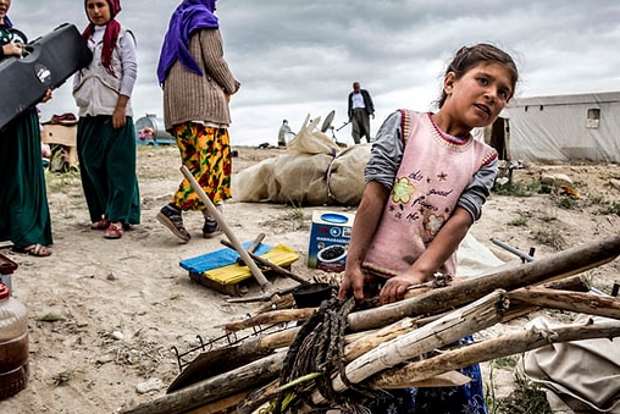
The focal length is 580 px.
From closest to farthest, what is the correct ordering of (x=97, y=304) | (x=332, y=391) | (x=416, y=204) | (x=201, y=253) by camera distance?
(x=332, y=391) → (x=416, y=204) → (x=97, y=304) → (x=201, y=253)

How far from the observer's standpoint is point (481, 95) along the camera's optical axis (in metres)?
1.83

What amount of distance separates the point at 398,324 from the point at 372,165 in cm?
64

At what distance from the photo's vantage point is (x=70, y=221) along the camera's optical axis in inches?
228

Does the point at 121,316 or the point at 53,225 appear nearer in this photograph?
the point at 121,316

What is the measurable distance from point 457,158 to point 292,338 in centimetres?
78

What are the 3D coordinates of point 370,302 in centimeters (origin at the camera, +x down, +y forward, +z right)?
(30, 182, 19)

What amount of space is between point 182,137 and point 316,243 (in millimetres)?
1477

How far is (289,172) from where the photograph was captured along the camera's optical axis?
7082 mm

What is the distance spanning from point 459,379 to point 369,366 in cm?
19

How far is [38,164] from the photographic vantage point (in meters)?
4.42

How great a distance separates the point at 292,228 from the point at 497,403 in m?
3.38

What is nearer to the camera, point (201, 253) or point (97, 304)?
point (97, 304)

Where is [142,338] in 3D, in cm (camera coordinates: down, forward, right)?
(74, 322, -94)

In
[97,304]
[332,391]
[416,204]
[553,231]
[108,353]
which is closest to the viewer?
[332,391]

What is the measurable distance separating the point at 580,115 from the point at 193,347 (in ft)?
53.5

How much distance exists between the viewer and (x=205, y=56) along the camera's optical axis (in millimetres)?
4822

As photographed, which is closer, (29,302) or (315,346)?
(315,346)

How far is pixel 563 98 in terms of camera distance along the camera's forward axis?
672 inches

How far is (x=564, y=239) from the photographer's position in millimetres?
6243

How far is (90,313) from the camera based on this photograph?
347 centimetres

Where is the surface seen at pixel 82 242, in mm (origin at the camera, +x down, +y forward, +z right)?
(302, 4918, -1944)

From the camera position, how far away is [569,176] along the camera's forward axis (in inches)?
438
